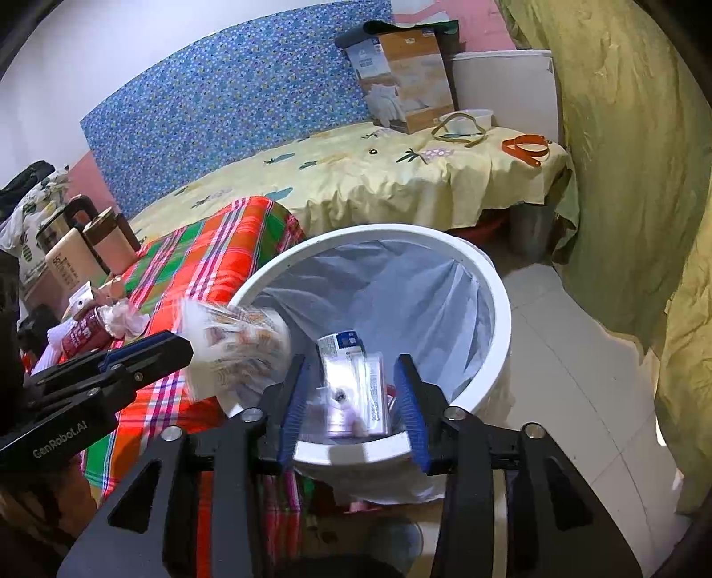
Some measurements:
> I wonder if point (167, 425) is further away from the camera than point (302, 134). (yes/no)
no
> Which is the more faraway one, point (451, 204) or point (145, 425)?
point (451, 204)
> Is point (392, 197) less than 0.3 m from the camera? (yes/no)
no
